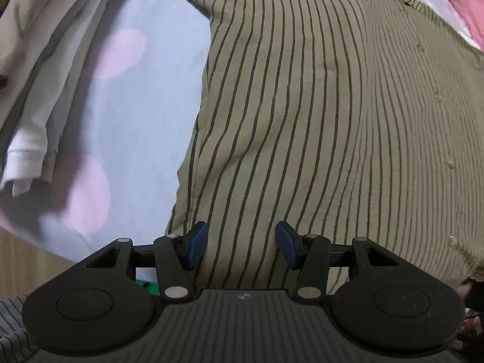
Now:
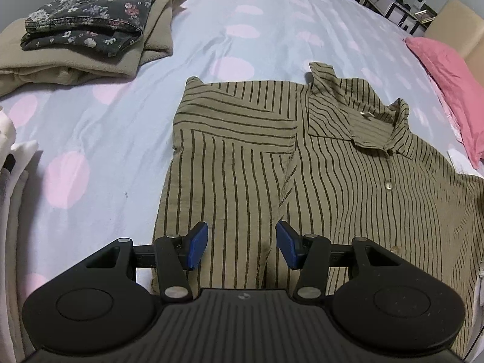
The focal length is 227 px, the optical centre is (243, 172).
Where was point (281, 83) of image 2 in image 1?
out of view
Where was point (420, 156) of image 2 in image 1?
[430, 15]
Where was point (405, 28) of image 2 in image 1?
out of view
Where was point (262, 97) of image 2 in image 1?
out of view
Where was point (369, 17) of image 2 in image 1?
out of view
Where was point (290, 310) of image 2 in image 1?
on the gripper
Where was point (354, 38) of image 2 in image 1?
out of view
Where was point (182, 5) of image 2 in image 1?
out of view
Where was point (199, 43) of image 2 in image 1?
out of view
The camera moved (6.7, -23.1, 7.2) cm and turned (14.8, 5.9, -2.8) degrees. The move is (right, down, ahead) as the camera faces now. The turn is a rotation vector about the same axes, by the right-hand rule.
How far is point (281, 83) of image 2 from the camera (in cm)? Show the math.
Match in image 1: out of view, so can't triangulate
Estimated depth ≈ 34.0 cm
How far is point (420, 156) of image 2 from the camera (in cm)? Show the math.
Match in image 1: (430, 15)
Lens distortion: too large to triangulate
Estimated depth ≈ 37.0 cm
